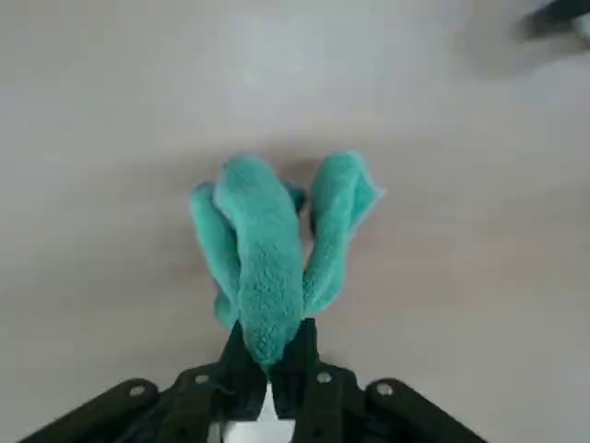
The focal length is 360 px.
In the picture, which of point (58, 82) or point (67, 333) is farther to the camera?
point (67, 333)

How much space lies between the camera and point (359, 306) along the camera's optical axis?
0.36 m

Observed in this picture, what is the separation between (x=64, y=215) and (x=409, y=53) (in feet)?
1.08

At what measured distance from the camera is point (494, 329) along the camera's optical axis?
15.11 inches

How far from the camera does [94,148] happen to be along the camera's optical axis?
0.30 m

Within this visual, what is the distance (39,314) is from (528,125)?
1.620ft

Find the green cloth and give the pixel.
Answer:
[272, 249]

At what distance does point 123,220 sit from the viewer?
322mm

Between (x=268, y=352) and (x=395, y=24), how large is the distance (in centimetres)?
27.7

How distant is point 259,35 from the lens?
11.07 inches

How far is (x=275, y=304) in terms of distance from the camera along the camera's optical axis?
0.13 meters

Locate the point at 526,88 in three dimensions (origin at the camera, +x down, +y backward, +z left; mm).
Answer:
(-119, -306, -198)

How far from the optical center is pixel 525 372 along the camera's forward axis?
405 millimetres

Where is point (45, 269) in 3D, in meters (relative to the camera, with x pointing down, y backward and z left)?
(0.042, -0.332, 0.237)

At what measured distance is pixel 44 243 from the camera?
0.32 meters

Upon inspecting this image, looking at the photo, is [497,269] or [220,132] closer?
[220,132]

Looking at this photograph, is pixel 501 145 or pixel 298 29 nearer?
pixel 298 29

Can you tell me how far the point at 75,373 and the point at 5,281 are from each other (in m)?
0.12
